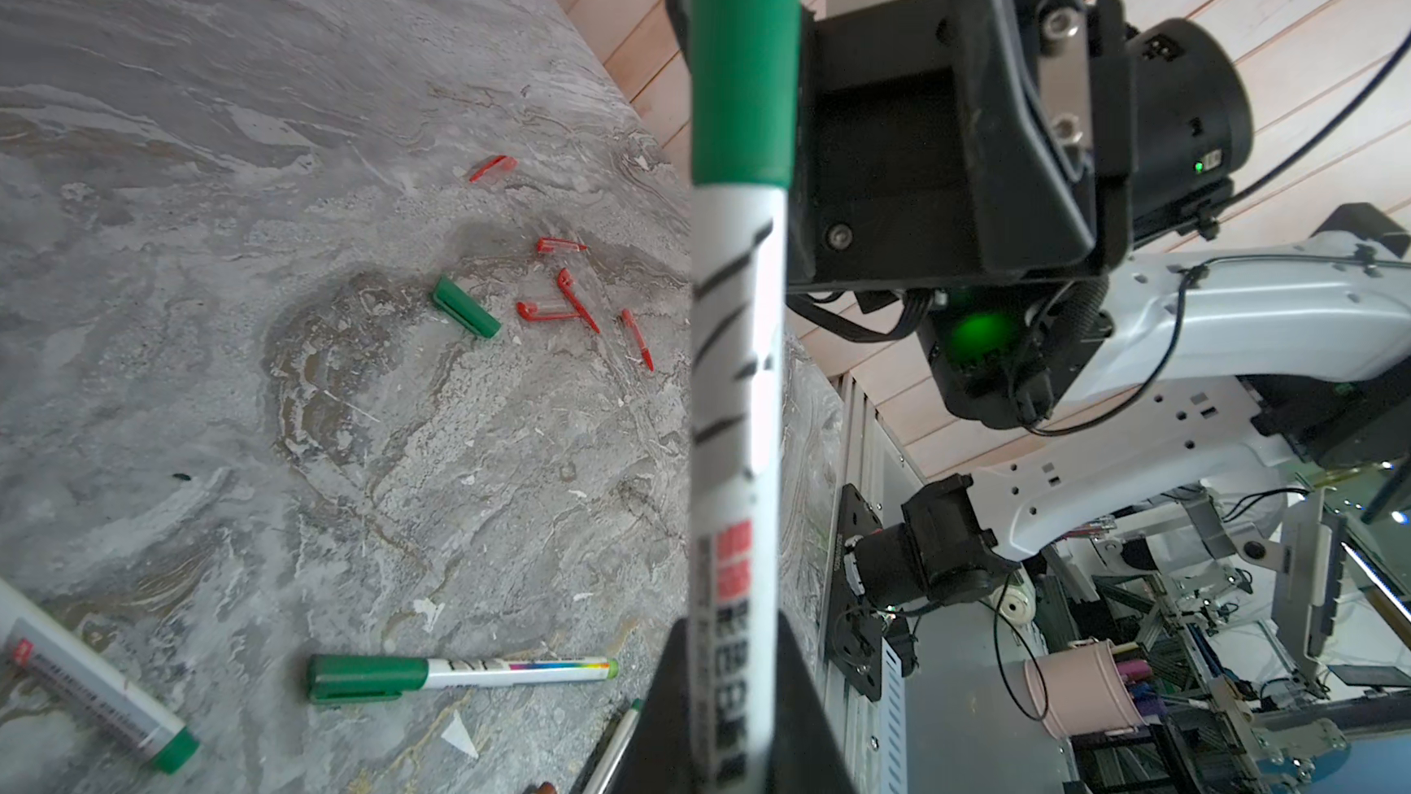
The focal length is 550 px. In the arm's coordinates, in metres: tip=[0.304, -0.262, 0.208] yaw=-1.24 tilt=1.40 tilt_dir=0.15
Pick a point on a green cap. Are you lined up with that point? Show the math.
Green cap: pixel (345, 678)
Going straight down, the gripper lands: below the picture
Offset right in the picture ≈ -0.010 m
Offset up in the picture ≈ 0.032 m
Picture right, in the arm's axes = (cos(yaw), sin(yaw)) = (cos(-1.24), sin(-1.24)) = (0.325, -0.946)
Picture up, in the arm's axes = (-sin(yaw), cos(yaw)) = (0.946, 0.325)
Move = offset right × picture right + offset up × picture up = -0.010 × (0.325, -0.946) + 0.032 × (0.946, 0.325) = (0.027, 0.020) m
Goal = tip + move = (0.304, -0.262) + (0.027, 0.020) = (0.331, -0.242) m
Distance to move = √(0.027² + 0.020²) = 0.034 m
Lined up (within 0.02 m)? 0.034 ≥ 0.02, so no
